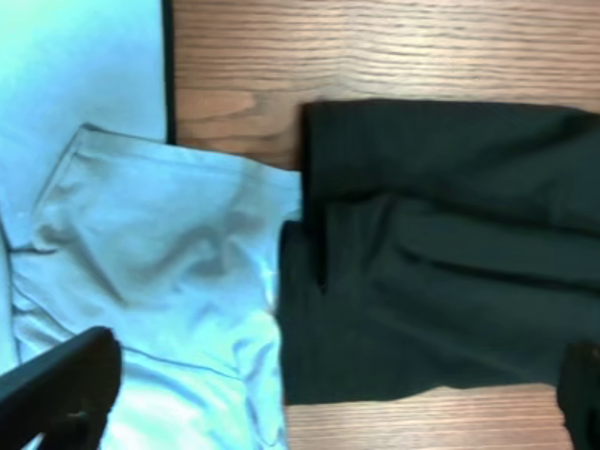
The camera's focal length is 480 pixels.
Input: Picture-wise, does getting the dark fabric at x=520, y=229 to the light blue cloth at x=24, y=39 require moving it down or up?
Output: up
Input: If we want the gripper farther from the light blue cloth at x=24, y=39, do we nudge it right or left?
Output: right
Input: Taking the dark fabric at x=520, y=229 as the fixed target, in which direction, right or left, must the light blue cloth at x=24, y=39 travel within the frame?
Output: right
Input: Is the gripper's fingertip position short of the dark fabric at x=520, y=229 after moving 40cm forward? True or false?
Output: False.
